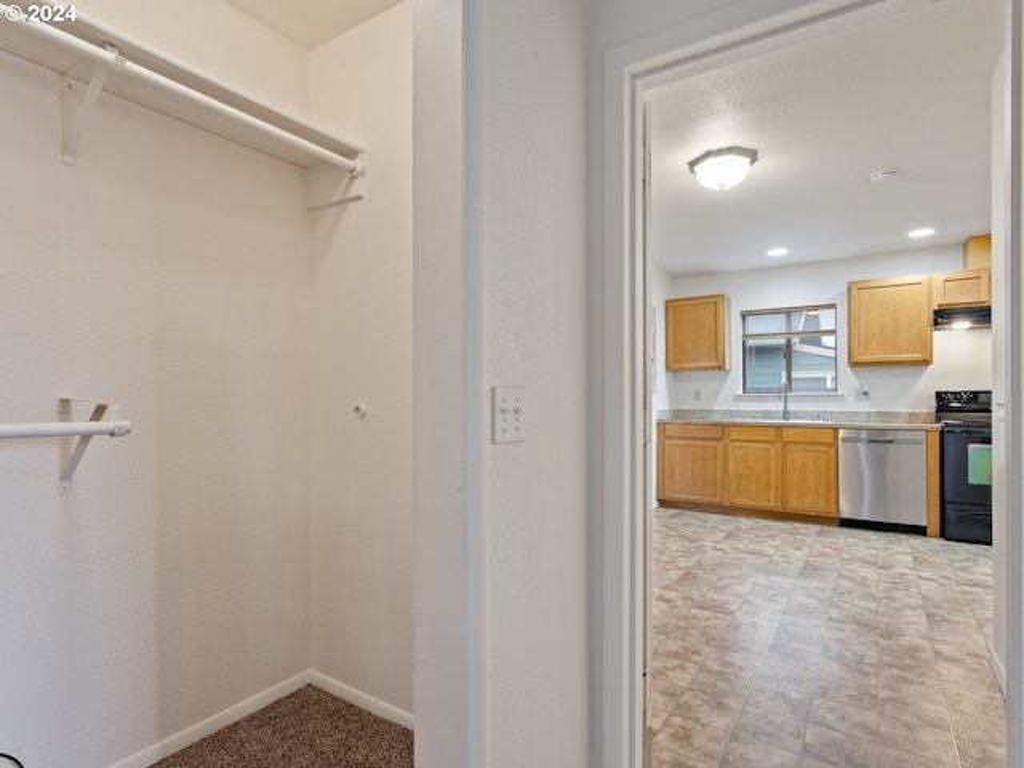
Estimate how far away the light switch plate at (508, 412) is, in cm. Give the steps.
Endpoints: (508, 386), (508, 444)
Physical size ≈ 11.8 cm
Apparent size = 444 - 386 = 58 px
Focal length ≈ 560 px
Distance from the camera = focal length × physical size / apparent size = 560 × 11.8 / 58 = 113.9 cm
